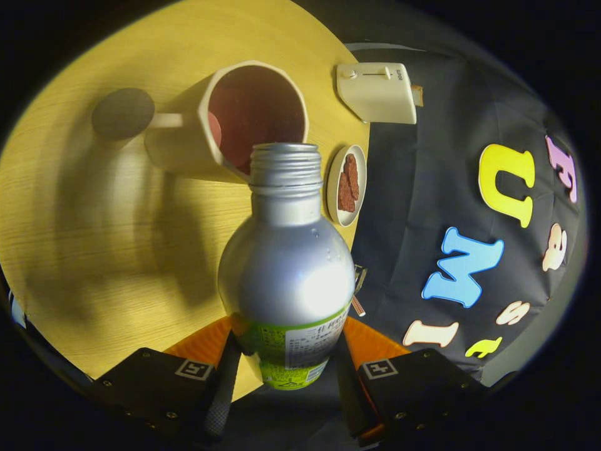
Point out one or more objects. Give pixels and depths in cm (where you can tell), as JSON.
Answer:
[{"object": "cream mug", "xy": [184, 148]}, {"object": "uncapped aluminium bottle", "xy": [285, 264], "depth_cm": 7.1}, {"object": "cup", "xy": [235, 119]}, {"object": "tabletop", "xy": [90, 231]}]

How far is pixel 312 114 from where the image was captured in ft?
1.10

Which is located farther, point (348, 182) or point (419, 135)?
point (419, 135)

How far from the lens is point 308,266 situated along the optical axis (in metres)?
0.07

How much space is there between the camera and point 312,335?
77 mm

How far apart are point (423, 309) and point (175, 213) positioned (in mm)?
900

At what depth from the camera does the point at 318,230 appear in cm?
8.1

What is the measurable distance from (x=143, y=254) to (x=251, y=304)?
16.6 centimetres

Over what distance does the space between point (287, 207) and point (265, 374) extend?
0.13 m

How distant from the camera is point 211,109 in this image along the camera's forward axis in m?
0.17

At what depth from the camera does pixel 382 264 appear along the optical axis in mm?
739

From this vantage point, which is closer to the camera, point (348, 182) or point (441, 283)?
point (348, 182)

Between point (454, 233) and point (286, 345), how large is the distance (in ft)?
2.53

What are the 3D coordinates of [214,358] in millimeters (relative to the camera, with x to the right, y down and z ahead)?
(-43, 77, 75)

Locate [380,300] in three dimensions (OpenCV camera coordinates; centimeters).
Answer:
(33.9, 35.4, 75.4)

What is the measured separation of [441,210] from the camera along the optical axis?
612mm

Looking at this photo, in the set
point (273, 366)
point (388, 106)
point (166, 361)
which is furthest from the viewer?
point (388, 106)

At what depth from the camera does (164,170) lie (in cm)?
16.3
